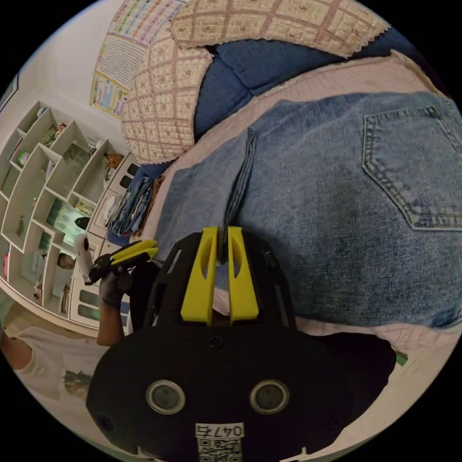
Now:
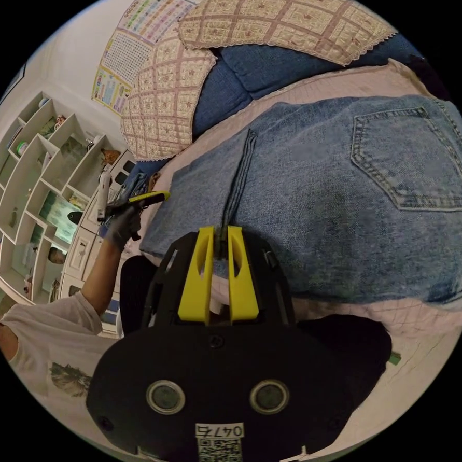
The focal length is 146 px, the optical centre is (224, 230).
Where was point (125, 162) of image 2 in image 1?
[128, 165]
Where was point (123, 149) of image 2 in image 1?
[126, 152]
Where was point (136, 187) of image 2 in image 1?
[141, 191]
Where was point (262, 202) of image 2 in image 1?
[268, 215]
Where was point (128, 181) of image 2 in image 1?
[133, 184]
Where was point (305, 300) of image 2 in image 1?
[310, 320]
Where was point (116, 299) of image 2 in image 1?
[127, 302]
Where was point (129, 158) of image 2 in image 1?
[133, 161]
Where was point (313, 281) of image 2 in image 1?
[320, 306]
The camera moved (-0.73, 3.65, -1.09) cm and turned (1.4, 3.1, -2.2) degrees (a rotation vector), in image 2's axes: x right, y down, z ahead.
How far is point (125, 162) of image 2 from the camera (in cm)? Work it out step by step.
Same point in image 1: (128, 165)
Lens distortion: too large to triangulate
Depth ≈ 188.9 cm
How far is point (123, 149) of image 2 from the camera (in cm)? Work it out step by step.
Same point in image 1: (126, 152)
Lens distortion: too large to triangulate
Depth ≈ 187.1 cm
